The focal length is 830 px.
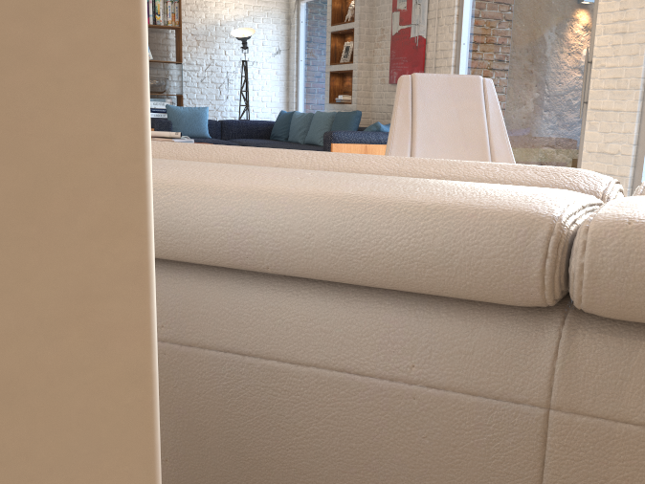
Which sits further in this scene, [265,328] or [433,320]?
[265,328]

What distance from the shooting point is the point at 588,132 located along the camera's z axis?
6236mm

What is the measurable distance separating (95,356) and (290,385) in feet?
1.46

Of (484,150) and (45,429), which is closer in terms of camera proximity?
(45,429)

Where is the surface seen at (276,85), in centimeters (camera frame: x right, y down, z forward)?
(-64, -216, 1214)

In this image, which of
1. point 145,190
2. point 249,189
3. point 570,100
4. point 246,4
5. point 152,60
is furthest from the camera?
point 246,4

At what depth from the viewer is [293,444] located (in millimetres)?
874

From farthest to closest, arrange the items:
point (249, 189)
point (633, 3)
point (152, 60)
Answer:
point (152, 60) → point (633, 3) → point (249, 189)

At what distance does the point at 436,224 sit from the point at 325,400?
0.73ft

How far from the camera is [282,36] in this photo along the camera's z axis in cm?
1209

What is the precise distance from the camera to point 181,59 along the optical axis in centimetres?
1123

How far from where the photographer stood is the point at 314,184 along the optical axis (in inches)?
34.0

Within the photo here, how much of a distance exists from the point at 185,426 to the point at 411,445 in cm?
28

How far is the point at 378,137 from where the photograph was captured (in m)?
7.70

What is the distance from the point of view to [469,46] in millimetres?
7937

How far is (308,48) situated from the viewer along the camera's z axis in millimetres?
11710

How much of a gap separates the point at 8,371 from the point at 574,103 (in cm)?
656

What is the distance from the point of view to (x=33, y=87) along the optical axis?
411 mm

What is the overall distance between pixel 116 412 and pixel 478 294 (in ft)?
1.32

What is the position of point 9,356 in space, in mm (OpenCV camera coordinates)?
(-157, 58, 423)

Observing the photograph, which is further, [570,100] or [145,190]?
[570,100]

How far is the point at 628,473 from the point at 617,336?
0.12 m

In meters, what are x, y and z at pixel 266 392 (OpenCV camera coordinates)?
(-0.06, 0.16, 0.88)
